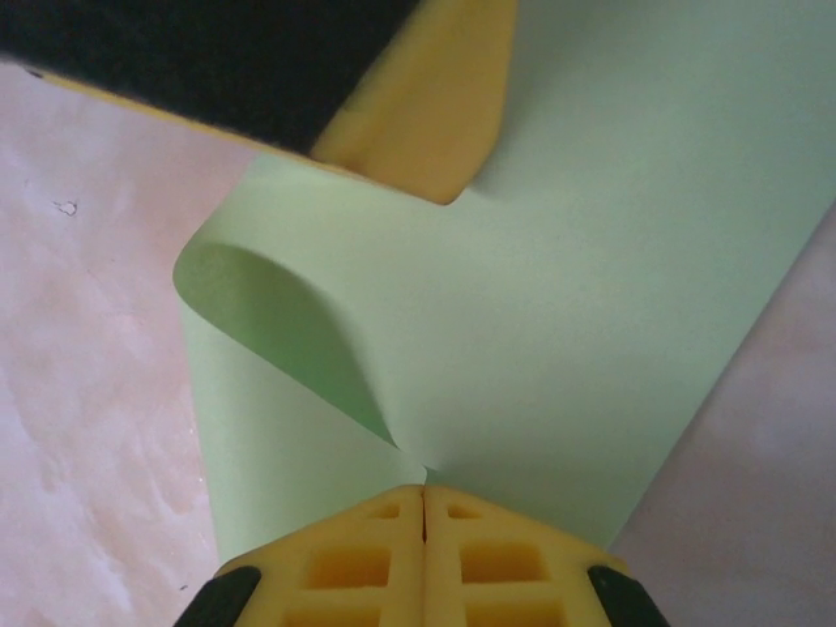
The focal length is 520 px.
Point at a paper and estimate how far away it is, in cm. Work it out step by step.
Location: (532, 333)
Endpoints: (178, 286), (789, 265)
Size in the image = √((789 - 178)² + (286 - 265)²) = 611 px
Real size ≈ 11.7 cm
Distance = focal length · real size / size in the image = 520 · 11.7 / 611 = 10.0 cm
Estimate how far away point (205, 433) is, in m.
0.11
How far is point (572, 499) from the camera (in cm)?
8.8
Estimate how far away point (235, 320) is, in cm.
10.9
